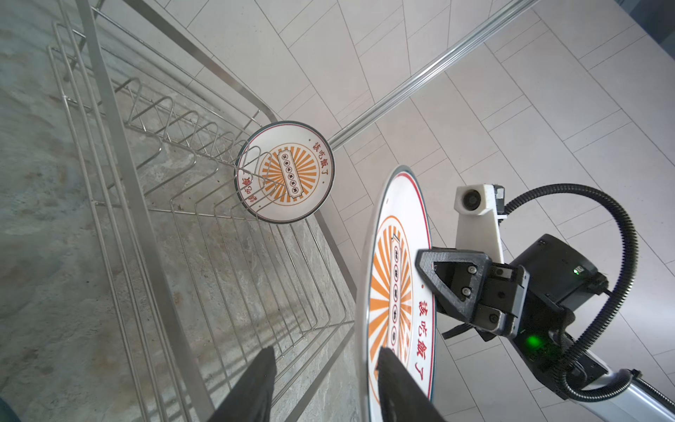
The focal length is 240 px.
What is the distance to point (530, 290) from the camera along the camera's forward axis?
0.265 m

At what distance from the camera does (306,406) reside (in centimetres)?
33.4

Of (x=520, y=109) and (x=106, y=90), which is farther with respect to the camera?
(x=520, y=109)

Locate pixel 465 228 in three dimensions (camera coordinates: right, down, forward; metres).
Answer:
(0.161, 0.004, 0.270)

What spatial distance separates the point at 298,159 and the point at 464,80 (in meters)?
0.644

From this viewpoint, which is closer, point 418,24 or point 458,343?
point 418,24

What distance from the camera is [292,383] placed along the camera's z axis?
33.0cm

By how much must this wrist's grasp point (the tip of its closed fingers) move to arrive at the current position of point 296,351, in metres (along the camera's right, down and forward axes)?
(-0.046, 0.136, 0.279)

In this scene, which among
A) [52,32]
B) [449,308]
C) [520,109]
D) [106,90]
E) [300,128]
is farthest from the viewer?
[520,109]

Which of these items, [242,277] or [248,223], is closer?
[242,277]

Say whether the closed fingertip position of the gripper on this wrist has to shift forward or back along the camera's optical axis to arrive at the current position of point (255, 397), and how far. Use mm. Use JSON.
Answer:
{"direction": "back", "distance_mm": 28}

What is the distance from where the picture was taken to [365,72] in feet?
2.200

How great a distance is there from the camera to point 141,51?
1.351 ft

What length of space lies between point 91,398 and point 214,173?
310 millimetres

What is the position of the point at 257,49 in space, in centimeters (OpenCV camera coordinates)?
(-14.6, -34.8, 49.8)

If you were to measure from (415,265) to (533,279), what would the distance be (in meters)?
0.167

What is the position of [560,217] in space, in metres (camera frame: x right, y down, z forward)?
(0.608, -0.018, 0.608)

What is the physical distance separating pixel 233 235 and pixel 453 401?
73.6 cm

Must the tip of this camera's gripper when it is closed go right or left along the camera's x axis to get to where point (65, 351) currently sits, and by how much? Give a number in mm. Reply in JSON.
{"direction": "left", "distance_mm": 183}

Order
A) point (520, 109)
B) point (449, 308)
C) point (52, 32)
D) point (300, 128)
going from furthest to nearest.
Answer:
point (520, 109), point (300, 128), point (52, 32), point (449, 308)

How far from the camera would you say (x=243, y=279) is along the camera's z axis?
34.7 cm

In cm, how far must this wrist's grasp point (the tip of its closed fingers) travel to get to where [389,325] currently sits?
6.3

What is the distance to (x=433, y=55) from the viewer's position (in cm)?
71.9

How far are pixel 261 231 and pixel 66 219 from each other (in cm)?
26.1

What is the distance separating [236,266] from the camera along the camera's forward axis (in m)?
0.346

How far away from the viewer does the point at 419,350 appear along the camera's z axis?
0.657ft

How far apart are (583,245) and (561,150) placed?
9.32 inches
